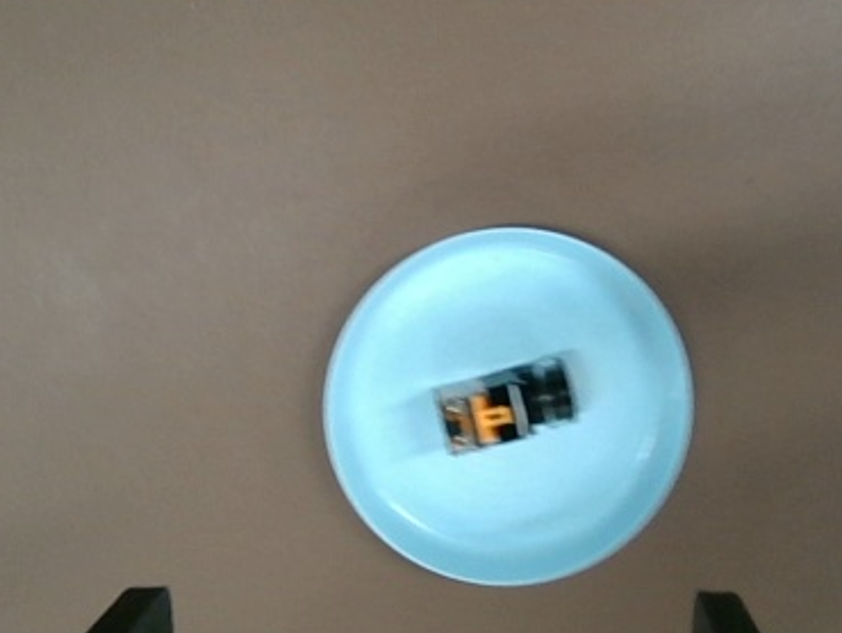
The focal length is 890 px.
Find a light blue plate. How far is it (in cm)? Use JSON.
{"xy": [531, 511], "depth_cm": 46.8}
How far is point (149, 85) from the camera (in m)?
0.434
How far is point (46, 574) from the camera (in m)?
0.460
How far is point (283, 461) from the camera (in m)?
0.462
